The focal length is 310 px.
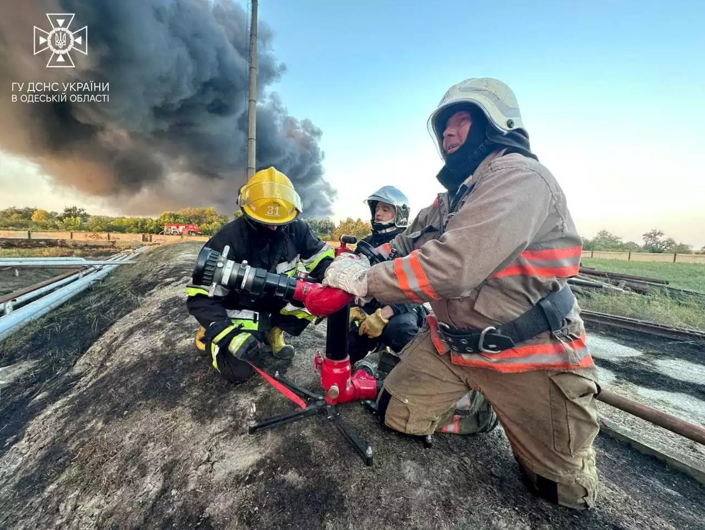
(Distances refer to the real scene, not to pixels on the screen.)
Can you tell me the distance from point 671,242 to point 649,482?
56.7m

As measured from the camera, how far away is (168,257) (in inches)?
400

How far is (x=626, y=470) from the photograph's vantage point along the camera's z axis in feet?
6.57

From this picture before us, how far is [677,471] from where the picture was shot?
203 centimetres

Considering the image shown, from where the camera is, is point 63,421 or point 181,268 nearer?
point 63,421

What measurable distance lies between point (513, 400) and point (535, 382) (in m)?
0.16

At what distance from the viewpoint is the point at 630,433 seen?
2320 millimetres

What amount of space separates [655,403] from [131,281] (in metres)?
10.6

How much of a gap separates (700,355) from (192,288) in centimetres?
699

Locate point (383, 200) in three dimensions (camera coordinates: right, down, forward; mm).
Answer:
(390, -821, 4004)

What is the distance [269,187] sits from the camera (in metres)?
2.73

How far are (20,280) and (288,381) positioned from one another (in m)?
11.8

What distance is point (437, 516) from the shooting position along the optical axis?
5.05ft

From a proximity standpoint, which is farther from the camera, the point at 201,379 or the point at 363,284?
the point at 201,379

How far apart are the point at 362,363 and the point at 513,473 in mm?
1369

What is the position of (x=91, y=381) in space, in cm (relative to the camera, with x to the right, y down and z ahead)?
(-287, 128, 344)

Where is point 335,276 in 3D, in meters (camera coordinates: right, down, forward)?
(-0.09, 0.06, 1.66)

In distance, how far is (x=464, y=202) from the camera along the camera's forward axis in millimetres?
1723

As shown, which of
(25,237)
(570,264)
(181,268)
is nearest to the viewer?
(570,264)

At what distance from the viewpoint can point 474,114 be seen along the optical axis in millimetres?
1918

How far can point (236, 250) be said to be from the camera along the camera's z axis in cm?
279

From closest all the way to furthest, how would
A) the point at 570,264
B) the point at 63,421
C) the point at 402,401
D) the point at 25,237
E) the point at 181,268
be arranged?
the point at 570,264, the point at 402,401, the point at 63,421, the point at 181,268, the point at 25,237

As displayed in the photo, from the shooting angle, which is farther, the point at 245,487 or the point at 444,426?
the point at 444,426
